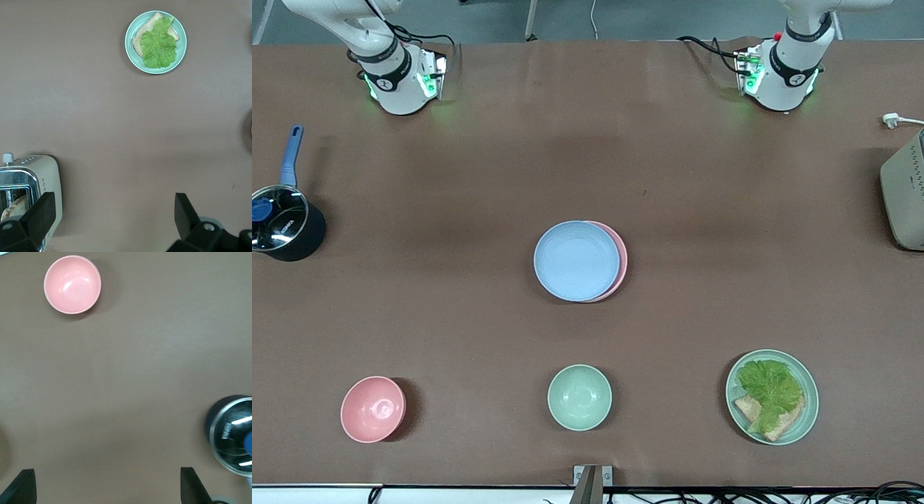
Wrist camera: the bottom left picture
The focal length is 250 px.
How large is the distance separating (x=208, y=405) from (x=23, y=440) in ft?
1.609

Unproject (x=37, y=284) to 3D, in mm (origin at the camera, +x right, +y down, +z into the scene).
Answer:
(-230, -243, 640)

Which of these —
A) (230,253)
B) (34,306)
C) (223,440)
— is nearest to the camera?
(223,440)

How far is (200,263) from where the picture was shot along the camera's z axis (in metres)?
0.595

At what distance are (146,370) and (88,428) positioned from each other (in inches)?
8.27

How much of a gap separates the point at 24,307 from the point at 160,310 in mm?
354

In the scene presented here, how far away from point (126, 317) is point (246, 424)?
0.376 metres

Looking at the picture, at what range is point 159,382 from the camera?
61.3 centimetres

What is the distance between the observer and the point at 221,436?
542mm

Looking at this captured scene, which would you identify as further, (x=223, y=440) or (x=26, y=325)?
(x=26, y=325)

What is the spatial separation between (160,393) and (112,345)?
0.567ft

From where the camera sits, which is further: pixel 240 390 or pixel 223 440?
pixel 240 390

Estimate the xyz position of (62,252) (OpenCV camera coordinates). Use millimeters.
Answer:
(-163, -322, 631)

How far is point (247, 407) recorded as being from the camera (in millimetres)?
536

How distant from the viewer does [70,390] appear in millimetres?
637

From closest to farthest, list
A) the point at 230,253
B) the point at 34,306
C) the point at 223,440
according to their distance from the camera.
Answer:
the point at 223,440, the point at 230,253, the point at 34,306

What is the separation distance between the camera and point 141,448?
61.9 centimetres

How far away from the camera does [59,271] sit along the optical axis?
61.7cm

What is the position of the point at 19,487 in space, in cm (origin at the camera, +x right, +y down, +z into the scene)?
(-5.5, 5.7, 12.5)

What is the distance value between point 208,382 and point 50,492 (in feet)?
1.637

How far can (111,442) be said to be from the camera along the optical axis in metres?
0.626

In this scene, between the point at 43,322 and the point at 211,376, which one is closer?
the point at 211,376

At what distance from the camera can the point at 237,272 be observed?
587 millimetres
